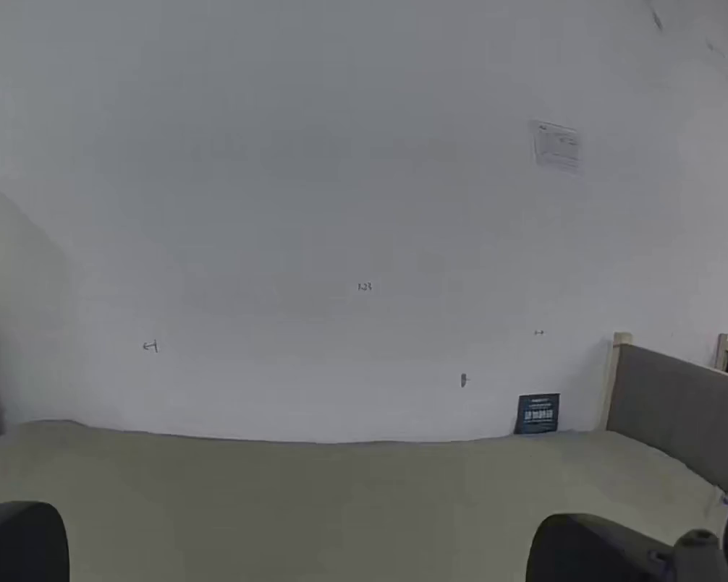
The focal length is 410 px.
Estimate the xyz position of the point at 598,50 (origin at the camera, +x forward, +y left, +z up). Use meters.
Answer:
(1.331, -0.980, 0.969)

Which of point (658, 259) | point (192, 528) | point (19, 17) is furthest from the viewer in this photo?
point (658, 259)

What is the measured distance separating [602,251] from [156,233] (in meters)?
1.521

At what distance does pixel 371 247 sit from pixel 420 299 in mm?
220

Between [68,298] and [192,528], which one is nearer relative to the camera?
[192,528]

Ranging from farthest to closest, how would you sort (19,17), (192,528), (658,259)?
(658,259) > (19,17) > (192,528)

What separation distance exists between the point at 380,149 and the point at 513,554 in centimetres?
110.8

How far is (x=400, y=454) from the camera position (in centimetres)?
113.2

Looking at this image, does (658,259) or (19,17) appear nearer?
(19,17)

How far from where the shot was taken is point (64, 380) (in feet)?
3.541

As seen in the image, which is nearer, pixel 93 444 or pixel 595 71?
pixel 93 444

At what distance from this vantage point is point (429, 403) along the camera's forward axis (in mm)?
1293

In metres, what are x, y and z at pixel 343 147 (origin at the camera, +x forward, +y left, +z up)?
(1.189, 0.053, 0.432)

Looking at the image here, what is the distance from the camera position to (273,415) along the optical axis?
3.962 feet

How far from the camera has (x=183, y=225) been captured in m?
1.122

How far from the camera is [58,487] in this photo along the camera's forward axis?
2.240 ft

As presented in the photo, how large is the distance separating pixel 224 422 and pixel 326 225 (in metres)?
0.686

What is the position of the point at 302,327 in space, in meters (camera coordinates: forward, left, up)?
(1.206, 0.181, -0.107)

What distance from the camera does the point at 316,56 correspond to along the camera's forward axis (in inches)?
45.40

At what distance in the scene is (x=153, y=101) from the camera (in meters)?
1.075

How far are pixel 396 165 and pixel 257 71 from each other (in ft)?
1.703

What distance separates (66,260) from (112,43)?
29.42 inches

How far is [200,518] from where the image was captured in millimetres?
705
